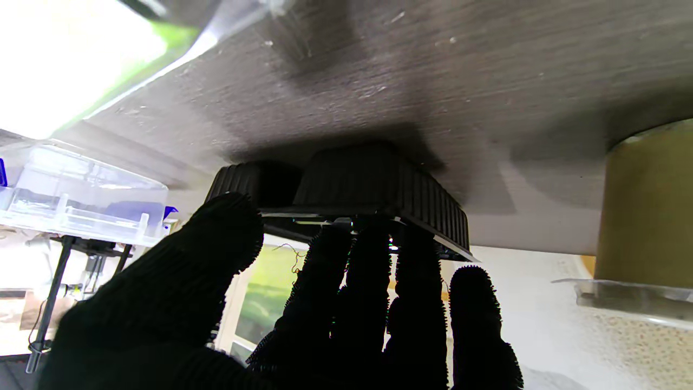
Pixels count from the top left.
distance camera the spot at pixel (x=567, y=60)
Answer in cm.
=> 6.7 centimeters.
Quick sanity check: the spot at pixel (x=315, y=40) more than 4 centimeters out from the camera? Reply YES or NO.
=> YES.
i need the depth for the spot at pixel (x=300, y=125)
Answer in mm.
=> 128 millimeters.
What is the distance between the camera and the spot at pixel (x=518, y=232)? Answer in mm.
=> 253 millimeters.
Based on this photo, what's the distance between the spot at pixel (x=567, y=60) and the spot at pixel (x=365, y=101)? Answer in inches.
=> 2.1 inches.
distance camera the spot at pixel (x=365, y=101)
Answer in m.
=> 0.100 meters.
